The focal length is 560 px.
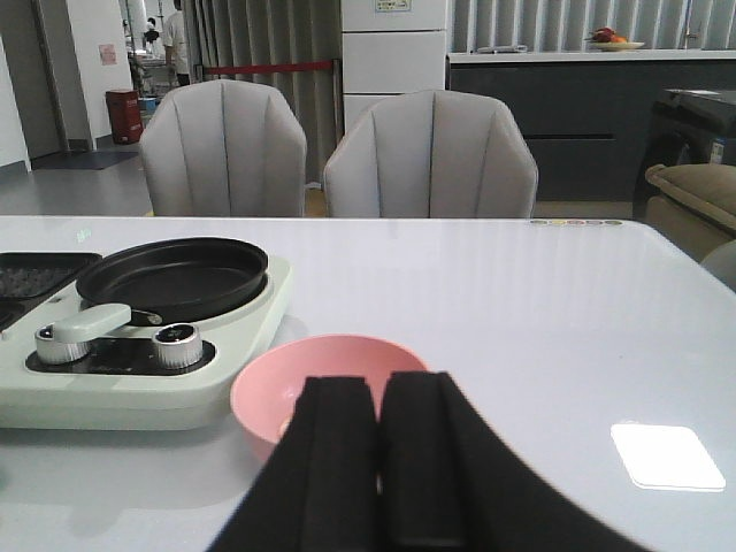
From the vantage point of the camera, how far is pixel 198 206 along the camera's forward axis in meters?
1.788

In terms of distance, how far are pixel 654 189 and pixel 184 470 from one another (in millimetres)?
1568

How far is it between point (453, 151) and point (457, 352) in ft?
2.867

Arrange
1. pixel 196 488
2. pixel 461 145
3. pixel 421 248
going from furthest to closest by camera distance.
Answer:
pixel 461 145 → pixel 421 248 → pixel 196 488

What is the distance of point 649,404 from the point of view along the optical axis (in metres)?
0.443

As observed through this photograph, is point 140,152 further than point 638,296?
Yes

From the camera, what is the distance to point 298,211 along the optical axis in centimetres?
175.4

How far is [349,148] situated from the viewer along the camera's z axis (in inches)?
50.88

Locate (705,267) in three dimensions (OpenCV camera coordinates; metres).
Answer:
(0.414, 0.006, 0.695)

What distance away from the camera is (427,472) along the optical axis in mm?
86

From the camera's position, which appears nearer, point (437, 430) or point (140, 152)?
point (437, 430)

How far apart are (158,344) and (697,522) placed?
35.4cm

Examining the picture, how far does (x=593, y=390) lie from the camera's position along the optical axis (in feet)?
1.512

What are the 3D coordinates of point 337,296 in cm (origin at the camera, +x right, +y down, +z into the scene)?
(-3.1, 3.8, 63.5)

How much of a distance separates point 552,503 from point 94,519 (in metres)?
0.353

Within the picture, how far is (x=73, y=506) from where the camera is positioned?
0.355 metres

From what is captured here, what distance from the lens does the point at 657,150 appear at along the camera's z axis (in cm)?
198.6

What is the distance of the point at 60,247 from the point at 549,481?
0.720m

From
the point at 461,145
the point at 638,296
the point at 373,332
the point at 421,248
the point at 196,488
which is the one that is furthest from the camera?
the point at 461,145

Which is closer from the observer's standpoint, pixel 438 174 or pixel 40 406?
pixel 40 406

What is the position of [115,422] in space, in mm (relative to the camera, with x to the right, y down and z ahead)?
(-166, 107, 381)

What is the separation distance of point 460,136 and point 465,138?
0.013m

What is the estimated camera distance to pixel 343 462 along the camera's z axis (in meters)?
0.085
